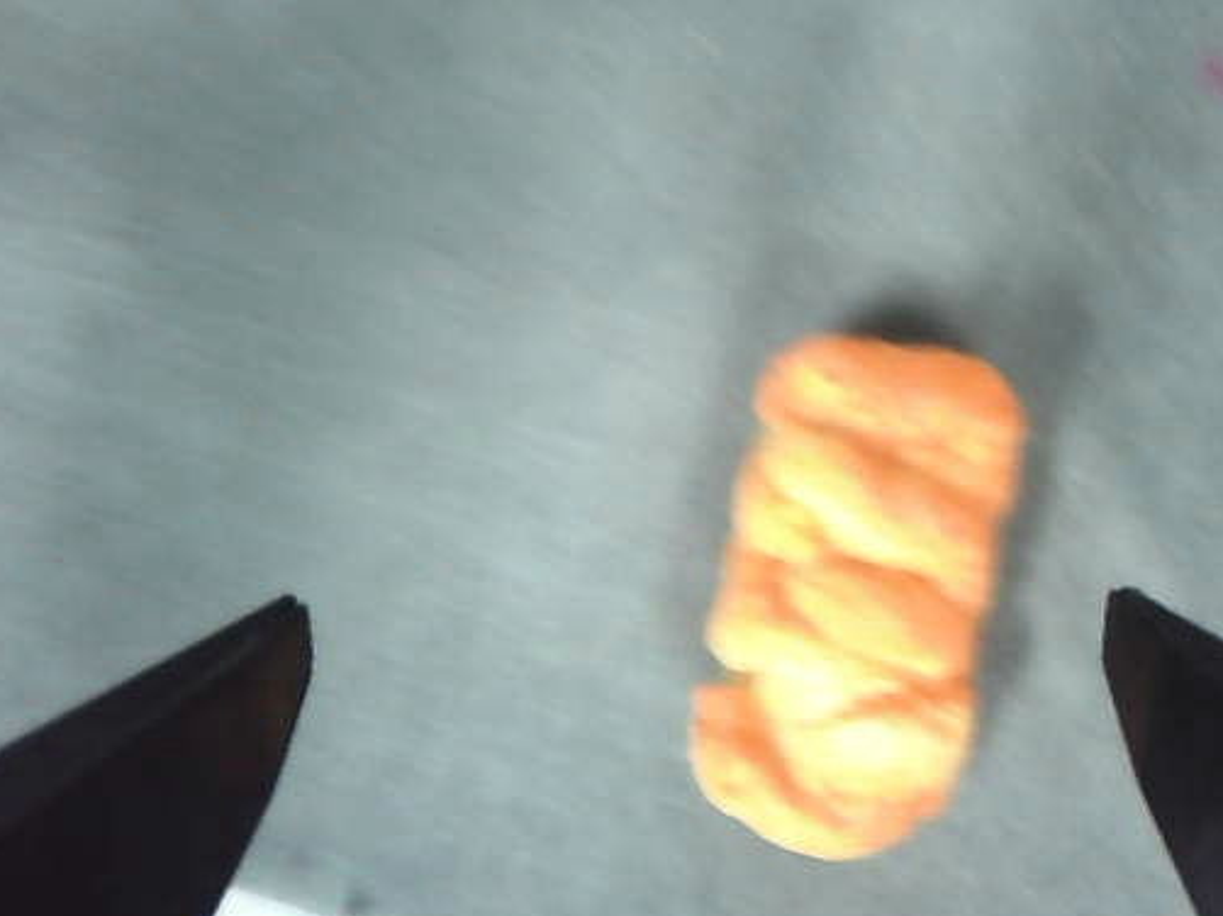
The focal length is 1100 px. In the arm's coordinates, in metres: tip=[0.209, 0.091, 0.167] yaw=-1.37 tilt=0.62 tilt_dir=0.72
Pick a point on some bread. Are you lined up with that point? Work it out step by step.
Bread: at (863, 588)
Going straight down, the gripper lands at: (879, 590)
Offset right in the image: about -0.003 m
Offset up in the image: about 0.001 m
Image right, in the arm's axes = (cos(yaw), sin(yaw)) = (cos(-1.37), sin(-1.37)) = (0.199, -0.980)
Image up, in the arm's axes = (-sin(yaw), cos(yaw)) = (0.980, 0.199)
Move = offset right * image right + offset up * image up = -0.003 * (0.199, -0.980) + 0.001 * (0.980, 0.199) = (0.000, 0.003) m
Target = tip + move = (0.209, 0.091) + (0.000, 0.003) = (0.209, 0.094) m
Length of the move = sqrt(0.000^2 + 0.003^2) = 0.003 m
Lined up (within 0.02 m)? 0.003 < 0.02, so yes
